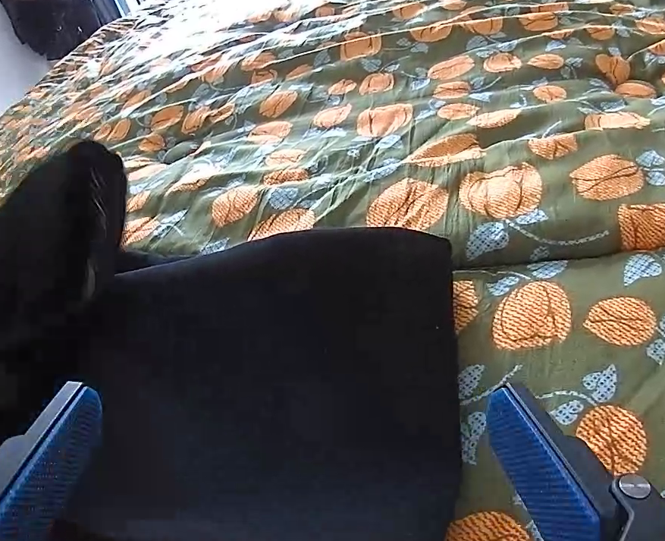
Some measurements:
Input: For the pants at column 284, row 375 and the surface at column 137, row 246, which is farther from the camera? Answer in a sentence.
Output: The surface at column 137, row 246 is farther.
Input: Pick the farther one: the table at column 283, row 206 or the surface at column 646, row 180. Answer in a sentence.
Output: I can't see the table here.
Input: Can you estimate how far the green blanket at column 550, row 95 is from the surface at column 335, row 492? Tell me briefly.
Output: 314 millimeters
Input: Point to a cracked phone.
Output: I can't spot any cracked phone.
